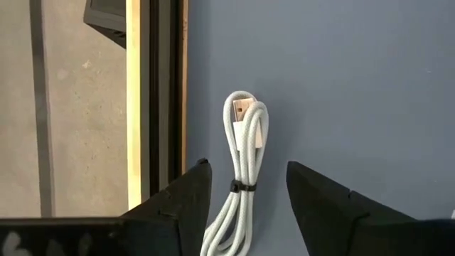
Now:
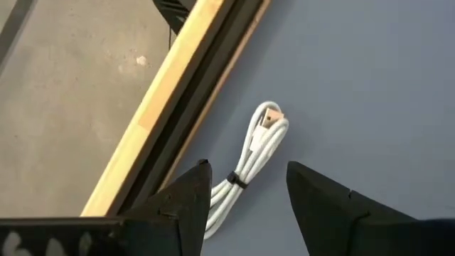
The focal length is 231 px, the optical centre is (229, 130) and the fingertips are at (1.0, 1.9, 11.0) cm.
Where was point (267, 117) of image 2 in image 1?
[238, 110]
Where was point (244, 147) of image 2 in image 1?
[231, 148]
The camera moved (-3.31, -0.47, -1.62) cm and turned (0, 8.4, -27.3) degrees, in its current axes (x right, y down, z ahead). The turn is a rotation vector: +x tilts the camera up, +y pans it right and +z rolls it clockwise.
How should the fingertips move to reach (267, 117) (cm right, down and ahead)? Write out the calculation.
Match in image 1: (238, 110)
Lens distortion: small
With the camera's turn undone = (238, 110) rotated by (0, -8.4, 27.3) degrees = (214, 108)
Shift in x = 214 - 267 = -53 px
Pixels from centre = 214 - 229 = -15 px
Depth = (focal length × move right - pixels from centre × move ahead) / shift = (231 × (-3.31) - (-15) × (-1.62)) / (-53) = (-764.61 - 24.3) / (-53) = -788.91 / (-53) = 14.9 cm
Right of the camera = (x - centre x) × depth / focal length = (267 - 229) × 14.9 / 231 = 2.5 cm
Down from the camera = (y - centre y) × depth / focal length = (117 - 130) × 14.9 / 231 = -0.8 cm
From the fingertips = (right, down, depth) - fingertips = (2.5, -0.8, 14.9) - (1.0, 1.9, 11.0) = (1.5, -2.7, 3.9) cm
Would closing now pinch that exact spot? no
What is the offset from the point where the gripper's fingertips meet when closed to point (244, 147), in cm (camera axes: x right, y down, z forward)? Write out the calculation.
Match in image 1: (231, 148)
Lens distortion: small
With the camera's turn undone = (231, 148) rotated by (0, -8.4, 27.3) degrees = (190, 139)
Shift in x = 190 - 244 = -54 px
Pixels from centre = 190 - 229 = -39 px
Depth = (focal length × move right - pixels from centre × move ahead) / shift = (231 × (-3.31) - (-39) × (-1.62)) / (-54) = (-764.61 - 63.18) / (-54) = -827.79 / (-54) = 15.3 cm
Right of the camera = (x - centre x) × depth / focal length = (244 - 229) × 15.3 / 231 = 1.0 cm
Down from the camera = (y - centre y) × depth / focal length = (147 - 130) × 15.3 / 231 = 1.1 cm
From the fingertips = (right, down, depth) - fingertips = (1.0, 1.1, 15.3) - (1.0, 1.9, 11.0) = (0.0, -0.8, 4.3) cm
Would closing now pinch that exact spot? no
